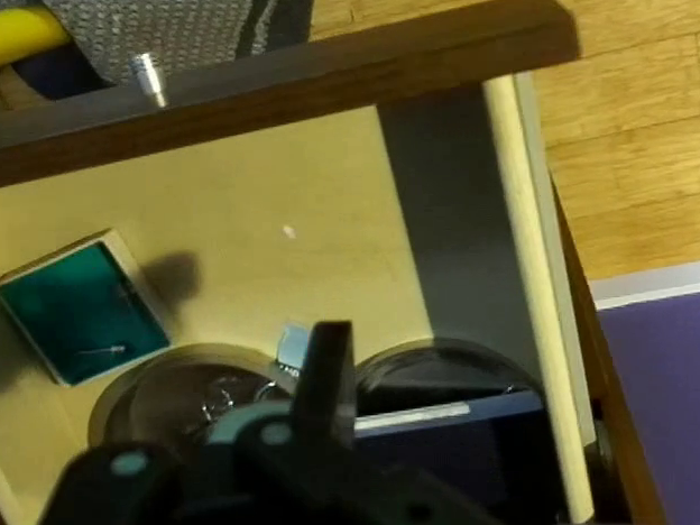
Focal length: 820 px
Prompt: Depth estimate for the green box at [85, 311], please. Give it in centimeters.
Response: 45.3 cm.

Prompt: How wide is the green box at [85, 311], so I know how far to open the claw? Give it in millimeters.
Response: 70 mm.

